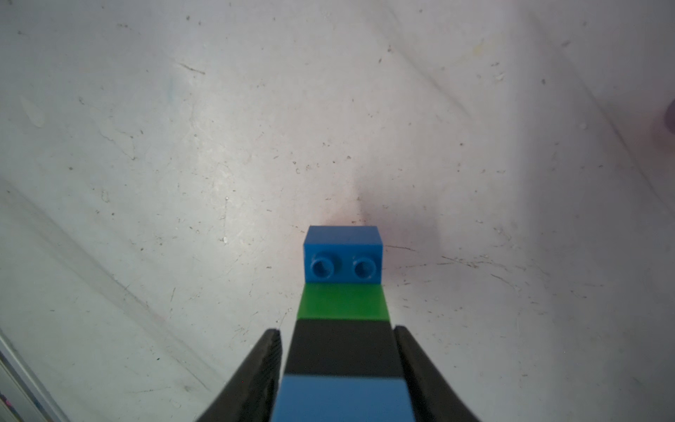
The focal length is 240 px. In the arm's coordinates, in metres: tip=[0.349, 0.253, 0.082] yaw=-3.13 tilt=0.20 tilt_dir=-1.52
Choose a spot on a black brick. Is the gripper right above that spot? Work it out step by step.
Black brick: at (343, 346)
Where the gripper would land: (336, 260)
Error right in the image ≈ 0.002 m
Error up in the image ≈ 0.018 m (as if seen from straight overhead; perspective puts the point's pixel below the landing spot)
Image right, in the arm's axes = (cos(yaw), sin(yaw)) = (cos(-3.13), sin(-3.13)) = (-1.000, -0.012)
Image up, in the arm's axes = (-sin(yaw), cos(yaw)) = (0.012, -1.000)
Move = error right × image right + error up × image up = 0.002 × (-1.000, -0.012) + 0.018 × (0.012, -1.000) = (-0.002, -0.018) m
Target = tip + move = (0.349, 0.253) + (-0.002, -0.018) = (0.347, 0.235) m
Length of the move = √((-0.002)² + (-0.018)²) = 0.018 m
Lined up (within 0.02 m)? 0.018 < 0.02, so yes
